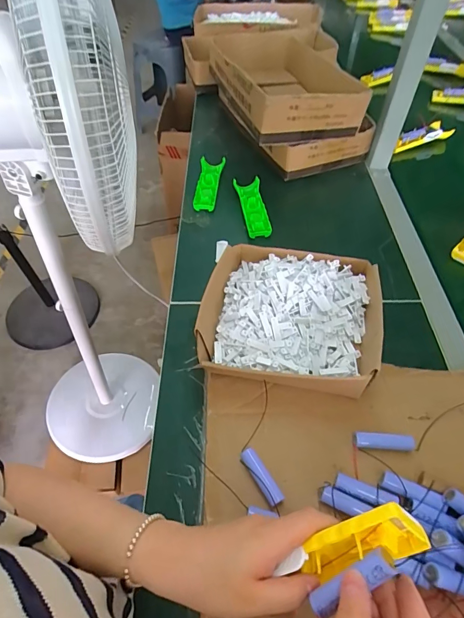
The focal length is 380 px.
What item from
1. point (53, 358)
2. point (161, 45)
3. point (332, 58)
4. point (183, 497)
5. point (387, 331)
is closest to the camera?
point (183, 497)

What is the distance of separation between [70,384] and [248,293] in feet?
2.890

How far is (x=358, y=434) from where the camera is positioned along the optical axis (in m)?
0.448

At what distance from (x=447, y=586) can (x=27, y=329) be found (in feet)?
4.776

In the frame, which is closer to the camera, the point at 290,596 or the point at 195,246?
the point at 290,596

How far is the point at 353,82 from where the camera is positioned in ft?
3.513

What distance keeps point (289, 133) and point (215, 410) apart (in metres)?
0.547

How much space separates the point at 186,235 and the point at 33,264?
3.123 feet

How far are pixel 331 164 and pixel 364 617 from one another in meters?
0.798

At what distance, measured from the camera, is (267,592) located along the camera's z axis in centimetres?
26.5

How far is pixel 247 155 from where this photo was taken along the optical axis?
0.827m

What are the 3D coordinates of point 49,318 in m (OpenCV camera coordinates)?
(-0.697, 0.039, 1.398)

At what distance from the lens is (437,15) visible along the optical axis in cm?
65.9

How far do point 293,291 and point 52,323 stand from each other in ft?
3.704

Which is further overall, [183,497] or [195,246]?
[195,246]

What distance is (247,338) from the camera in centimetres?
51.5

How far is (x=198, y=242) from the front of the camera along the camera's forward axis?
27.96 inches

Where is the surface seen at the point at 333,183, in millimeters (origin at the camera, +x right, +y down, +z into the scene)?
(218, -271, 844)

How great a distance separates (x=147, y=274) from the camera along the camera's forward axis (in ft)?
5.262

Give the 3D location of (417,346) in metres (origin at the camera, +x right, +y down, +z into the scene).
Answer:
(0.263, 0.055, 0.548)

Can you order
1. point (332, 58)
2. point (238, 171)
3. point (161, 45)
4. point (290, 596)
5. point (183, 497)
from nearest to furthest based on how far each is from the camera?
1. point (290, 596)
2. point (183, 497)
3. point (238, 171)
4. point (332, 58)
5. point (161, 45)

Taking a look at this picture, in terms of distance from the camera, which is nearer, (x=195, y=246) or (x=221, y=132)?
(x=195, y=246)

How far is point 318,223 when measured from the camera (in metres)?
0.840
